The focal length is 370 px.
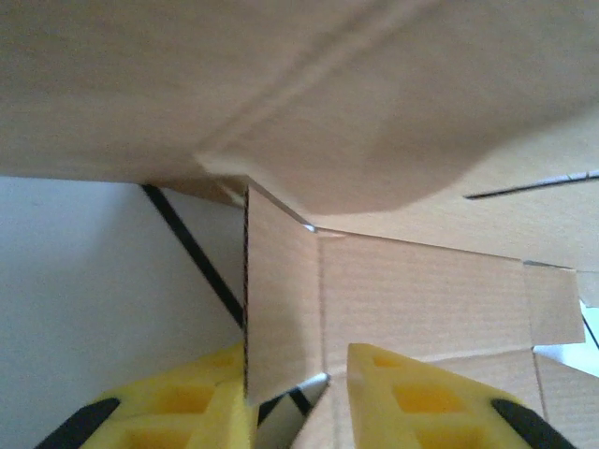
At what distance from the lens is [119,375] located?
0.084 m

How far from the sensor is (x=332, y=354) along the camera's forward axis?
119 mm

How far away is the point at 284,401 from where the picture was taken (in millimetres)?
105

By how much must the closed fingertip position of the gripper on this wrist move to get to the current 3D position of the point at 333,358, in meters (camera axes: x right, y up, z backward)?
(0.010, -0.008, -0.025)

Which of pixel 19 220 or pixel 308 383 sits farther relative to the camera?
pixel 308 383

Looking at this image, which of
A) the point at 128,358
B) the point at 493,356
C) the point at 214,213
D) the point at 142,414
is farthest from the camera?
the point at 493,356

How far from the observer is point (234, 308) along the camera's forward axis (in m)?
0.104

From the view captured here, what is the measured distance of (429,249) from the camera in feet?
0.520

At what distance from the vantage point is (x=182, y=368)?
77 millimetres

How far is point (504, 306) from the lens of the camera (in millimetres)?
186

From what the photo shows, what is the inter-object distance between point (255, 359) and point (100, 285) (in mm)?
40

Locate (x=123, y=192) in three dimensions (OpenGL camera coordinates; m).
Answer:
(-0.044, 0.009, -0.093)

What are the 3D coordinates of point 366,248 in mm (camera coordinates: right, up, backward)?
(26, -8, -138)

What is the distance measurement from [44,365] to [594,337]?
30.8 centimetres

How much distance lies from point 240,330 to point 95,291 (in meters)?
0.038

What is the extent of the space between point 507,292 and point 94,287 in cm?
18.8

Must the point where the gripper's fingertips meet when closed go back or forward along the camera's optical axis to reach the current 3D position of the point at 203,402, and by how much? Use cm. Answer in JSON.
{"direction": "back", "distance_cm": 2.2}

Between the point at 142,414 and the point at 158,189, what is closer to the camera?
the point at 142,414

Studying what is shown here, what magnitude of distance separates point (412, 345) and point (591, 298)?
194 mm

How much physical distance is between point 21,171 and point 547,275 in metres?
0.255

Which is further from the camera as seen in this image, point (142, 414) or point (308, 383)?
point (308, 383)

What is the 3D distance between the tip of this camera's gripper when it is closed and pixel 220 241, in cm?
4.0

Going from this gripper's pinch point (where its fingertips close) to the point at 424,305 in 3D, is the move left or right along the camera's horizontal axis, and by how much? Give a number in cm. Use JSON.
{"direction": "right", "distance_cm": 5.0}

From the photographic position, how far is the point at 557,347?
211 mm

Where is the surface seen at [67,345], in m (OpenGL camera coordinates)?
(-0.050, -0.026, -0.079)

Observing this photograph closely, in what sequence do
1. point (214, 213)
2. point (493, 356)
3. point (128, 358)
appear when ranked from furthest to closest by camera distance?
1. point (493, 356)
2. point (214, 213)
3. point (128, 358)

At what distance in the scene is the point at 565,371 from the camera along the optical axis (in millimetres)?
207
